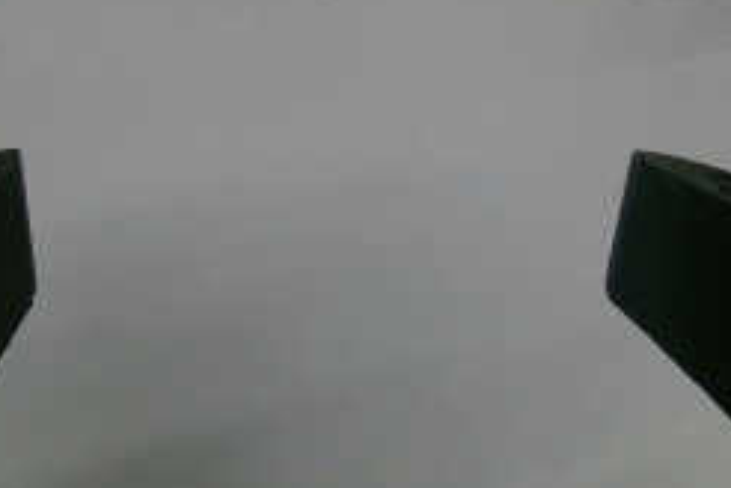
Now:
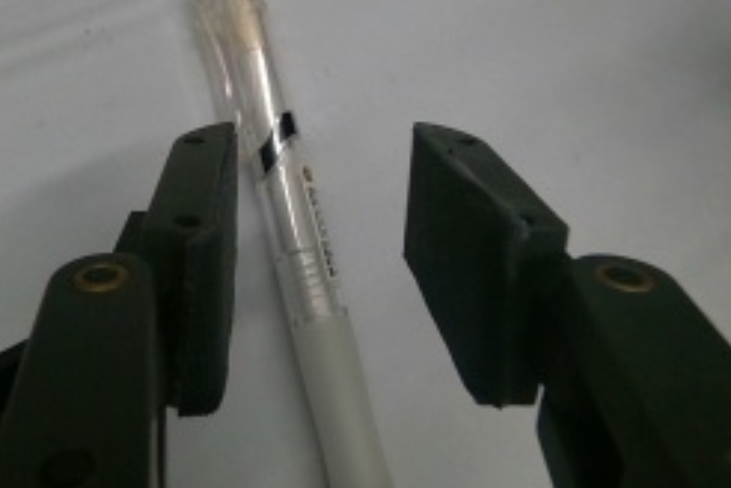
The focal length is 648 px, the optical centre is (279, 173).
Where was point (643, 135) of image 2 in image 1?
out of view
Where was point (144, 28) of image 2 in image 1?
out of view
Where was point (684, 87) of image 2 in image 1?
out of view
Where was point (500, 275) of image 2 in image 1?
on the gripper
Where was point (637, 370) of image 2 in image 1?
on the gripper
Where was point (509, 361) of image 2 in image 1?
on the gripper
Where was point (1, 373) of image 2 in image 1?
on the gripper
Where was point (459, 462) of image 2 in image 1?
out of view
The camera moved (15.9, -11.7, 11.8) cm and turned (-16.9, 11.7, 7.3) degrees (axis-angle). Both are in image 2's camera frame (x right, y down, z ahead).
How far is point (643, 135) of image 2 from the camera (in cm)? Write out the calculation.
In image 1: out of view, so can't triangulate
Estimated depth: about 17.8 cm
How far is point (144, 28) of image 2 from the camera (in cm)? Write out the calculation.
In image 1: out of view, so can't triangulate
Estimated depth: about 14.4 cm
